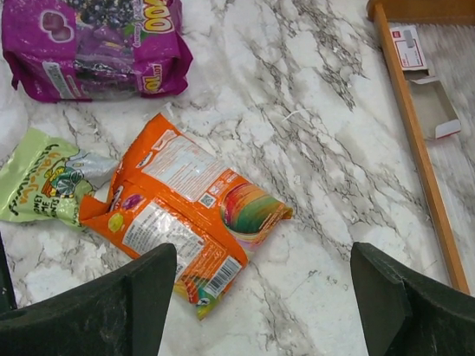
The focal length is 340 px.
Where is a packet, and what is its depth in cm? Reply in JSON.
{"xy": [174, 194], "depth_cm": 29.8}
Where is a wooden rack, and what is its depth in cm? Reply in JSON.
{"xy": [432, 12], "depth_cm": 46.1}
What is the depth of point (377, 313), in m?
0.113
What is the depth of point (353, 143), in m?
0.392
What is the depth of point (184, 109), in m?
0.367
